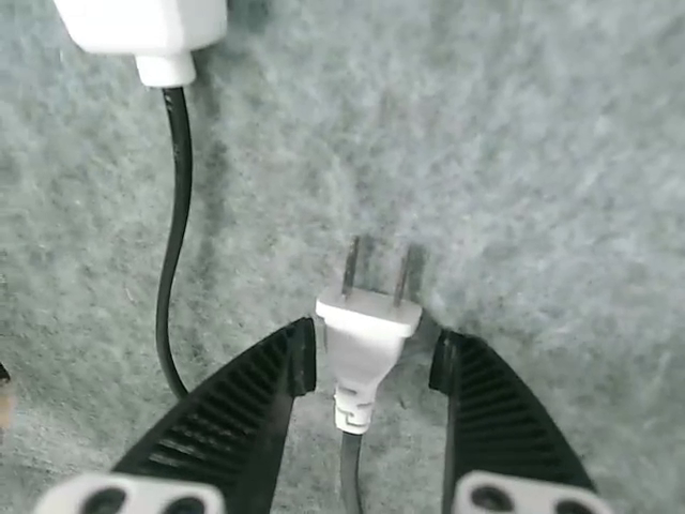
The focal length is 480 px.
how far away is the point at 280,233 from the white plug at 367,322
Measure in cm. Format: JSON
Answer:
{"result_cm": 3.3}
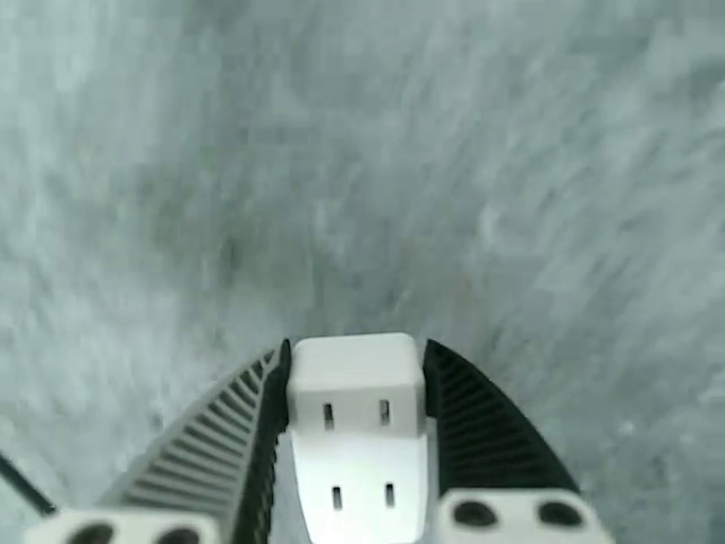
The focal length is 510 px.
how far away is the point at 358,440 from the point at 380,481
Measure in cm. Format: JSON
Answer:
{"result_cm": 1.2}
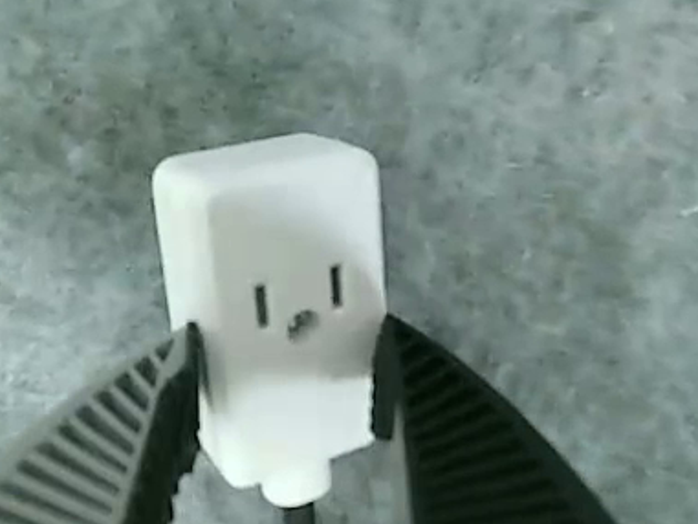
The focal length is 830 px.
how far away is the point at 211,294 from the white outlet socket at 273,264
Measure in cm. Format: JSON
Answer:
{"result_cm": 1.0}
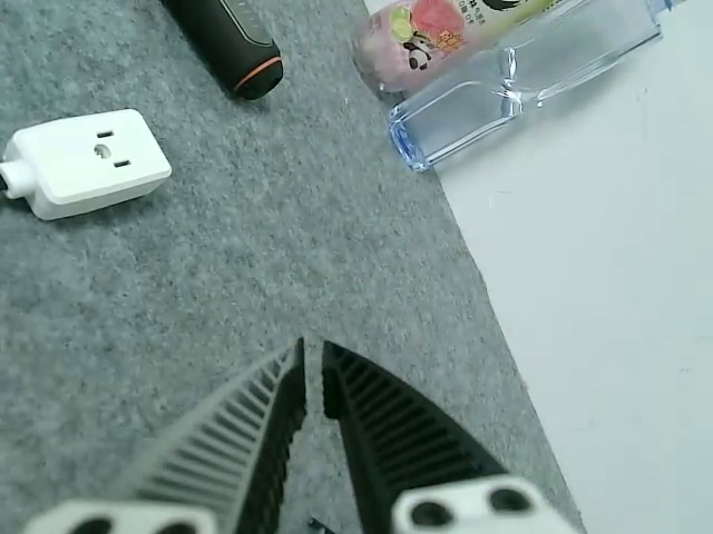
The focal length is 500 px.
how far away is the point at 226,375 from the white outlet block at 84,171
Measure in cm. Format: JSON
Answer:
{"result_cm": 9.7}
